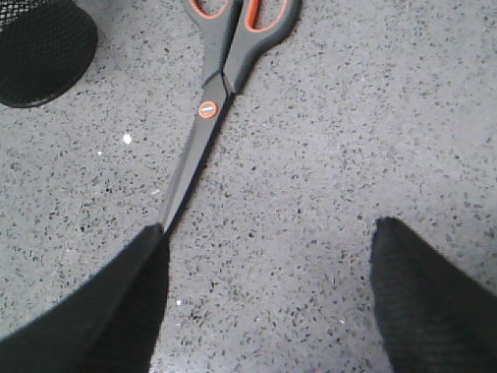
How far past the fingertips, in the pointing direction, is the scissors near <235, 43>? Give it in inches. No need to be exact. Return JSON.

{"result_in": 7}

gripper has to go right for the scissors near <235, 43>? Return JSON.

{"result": false}

